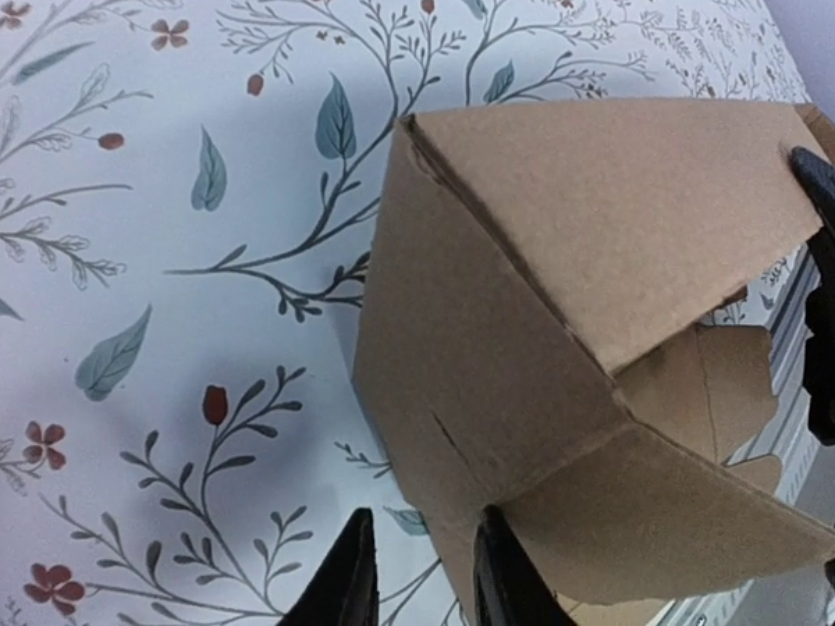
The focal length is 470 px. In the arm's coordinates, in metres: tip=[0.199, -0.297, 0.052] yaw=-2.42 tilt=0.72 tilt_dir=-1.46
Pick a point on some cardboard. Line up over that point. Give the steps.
Cardboard: pixel (539, 376)
Where the gripper would land: (350, 474)
Error right in the image ≈ -0.001 m
Error up in the image ≈ 0.035 m
Image right, in the arm's axes = (cos(yaw), sin(yaw)) = (cos(-2.42), sin(-2.42)) = (-0.751, -0.661)
Image up, in the arm's axes = (-sin(yaw), cos(yaw)) = (0.661, -0.751)
Move = error right × image right + error up × image up = -0.001 × (-0.751, -0.661) + 0.035 × (0.661, -0.751) = (0.024, -0.026) m
Target = tip + move = (0.199, -0.297) + (0.024, -0.026) = (0.223, -0.323) m
Distance to move = √(0.024² + (-0.026)²) = 0.035 m
Already lined up (within 0.02 m)? 0.035 ≥ 0.02, so no
